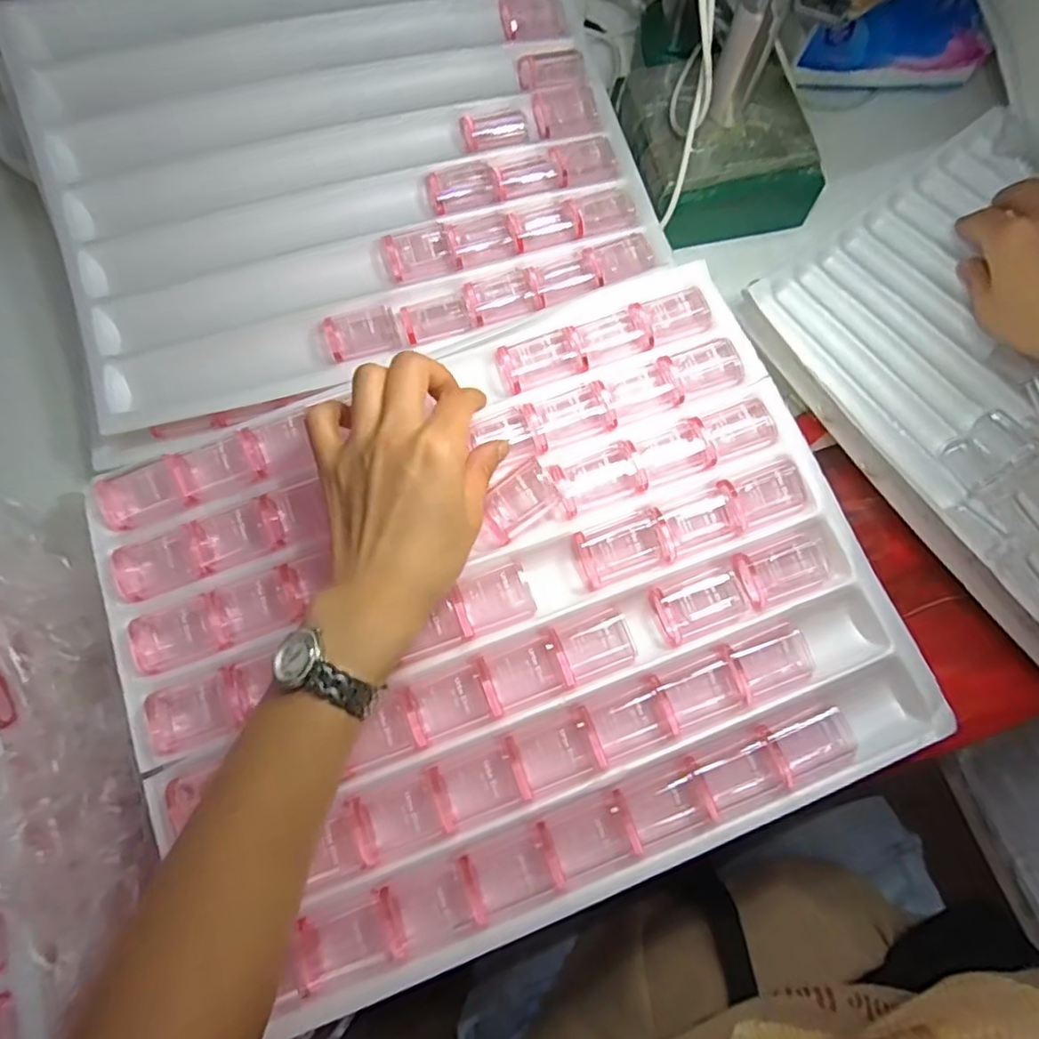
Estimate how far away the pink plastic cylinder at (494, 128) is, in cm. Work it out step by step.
Edges: (461, 135), (528, 124)
Physical size ≈ 4.9 cm
Apparent size = √((528 - 461)² + (135 - 124)²) = 68 px
Focal length ≈ 620 px
Depth = focal length · physical size / apparent size = 620 · 4.9 / 68 = 44.7 cm
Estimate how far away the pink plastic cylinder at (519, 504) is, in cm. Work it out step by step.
Edges: (479, 543), (558, 492)
Physical size ≈ 5.2 cm
Apparent size = √((558 - 479)² + (543 - 492)²) = 94 px
Depth = focal length · physical size / apparent size = 620 · 5.2 / 94 = 34.3 cm
